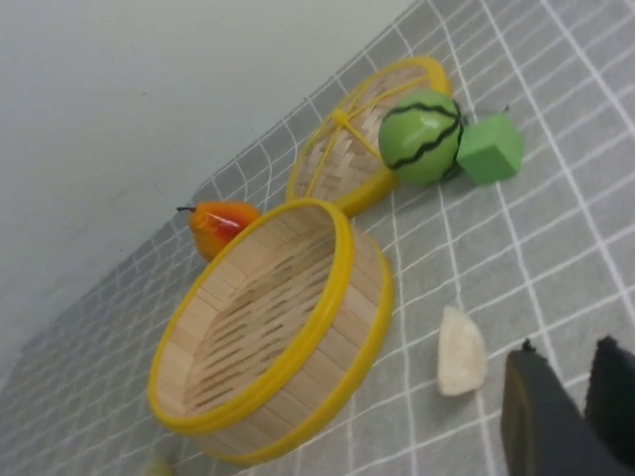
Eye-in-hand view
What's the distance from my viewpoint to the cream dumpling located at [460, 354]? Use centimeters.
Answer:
36.8 centimeters
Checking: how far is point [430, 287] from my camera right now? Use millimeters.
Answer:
452 millimeters
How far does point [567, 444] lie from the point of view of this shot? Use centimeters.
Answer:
8.3 centimeters
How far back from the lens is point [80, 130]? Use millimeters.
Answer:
858 millimeters
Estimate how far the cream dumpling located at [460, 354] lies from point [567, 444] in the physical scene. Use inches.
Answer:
11.5 inches
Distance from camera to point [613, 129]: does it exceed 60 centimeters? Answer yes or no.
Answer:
no
